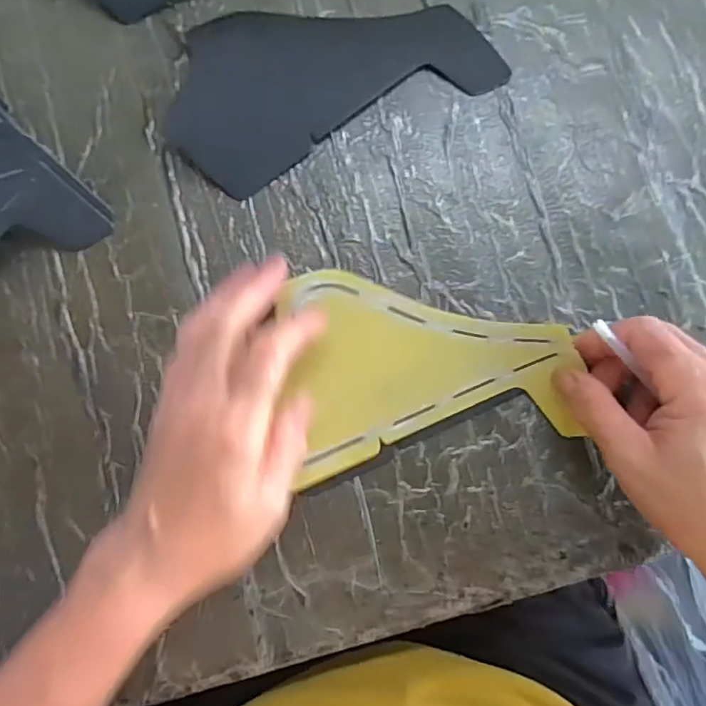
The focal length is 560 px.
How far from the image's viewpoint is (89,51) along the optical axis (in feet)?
1.119

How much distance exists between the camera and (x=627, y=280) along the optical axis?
1.028 ft

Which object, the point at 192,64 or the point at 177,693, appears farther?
the point at 192,64

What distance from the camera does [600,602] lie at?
1.335ft

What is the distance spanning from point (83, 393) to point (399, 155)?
0.231 meters

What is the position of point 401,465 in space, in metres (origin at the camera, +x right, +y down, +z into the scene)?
(0.027, 0.062, 0.312)

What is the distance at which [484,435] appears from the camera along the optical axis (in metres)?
0.312

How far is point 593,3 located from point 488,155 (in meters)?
0.112

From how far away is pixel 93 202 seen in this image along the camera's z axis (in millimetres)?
325

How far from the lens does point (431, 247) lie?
32.4 centimetres

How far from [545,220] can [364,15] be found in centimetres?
16.6

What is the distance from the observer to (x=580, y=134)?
0.323 meters

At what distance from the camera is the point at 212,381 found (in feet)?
0.819

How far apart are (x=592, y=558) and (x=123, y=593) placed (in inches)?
9.13

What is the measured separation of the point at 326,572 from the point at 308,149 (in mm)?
242

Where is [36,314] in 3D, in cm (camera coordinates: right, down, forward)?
(-18.7, -2.3, 33.0)

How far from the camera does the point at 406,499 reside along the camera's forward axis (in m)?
0.309

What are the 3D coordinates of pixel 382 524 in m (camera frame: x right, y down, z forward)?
(0.016, 0.094, 0.309)

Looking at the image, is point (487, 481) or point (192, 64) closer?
point (487, 481)

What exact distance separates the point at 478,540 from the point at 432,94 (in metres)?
0.257
